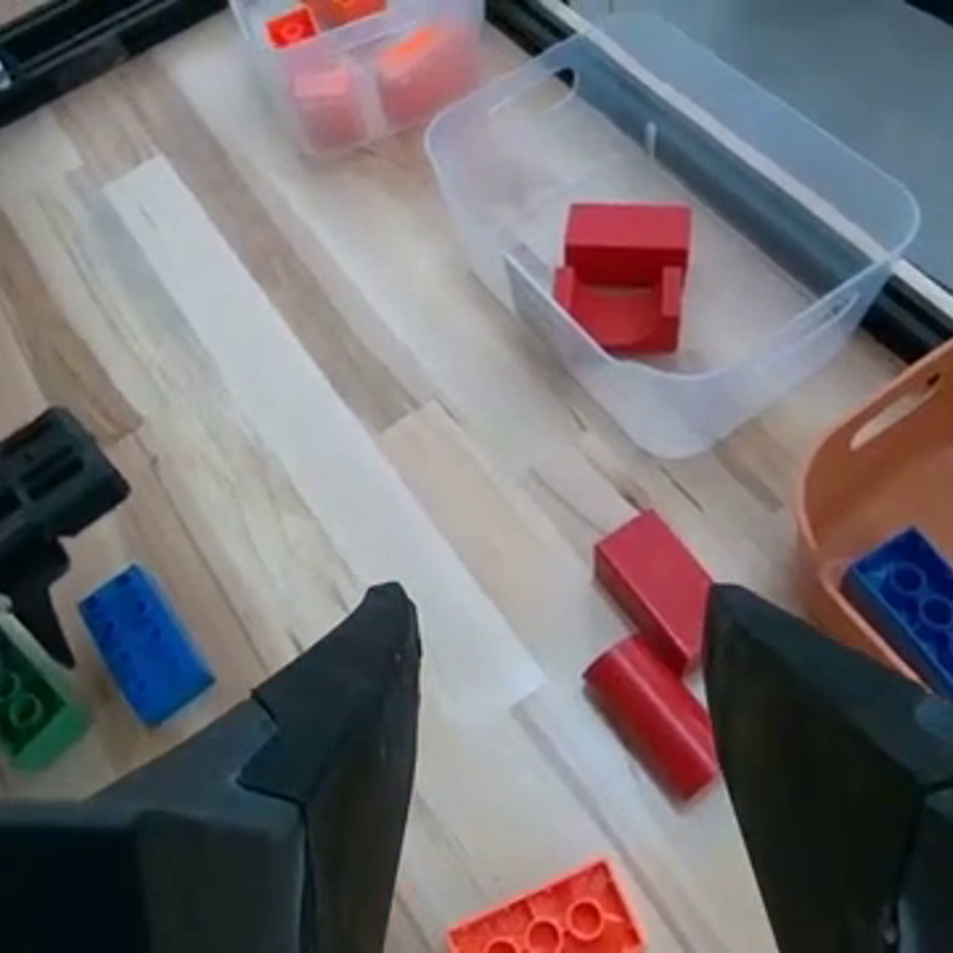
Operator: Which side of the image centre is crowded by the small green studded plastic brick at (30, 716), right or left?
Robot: left
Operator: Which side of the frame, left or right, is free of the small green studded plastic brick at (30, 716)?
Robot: right
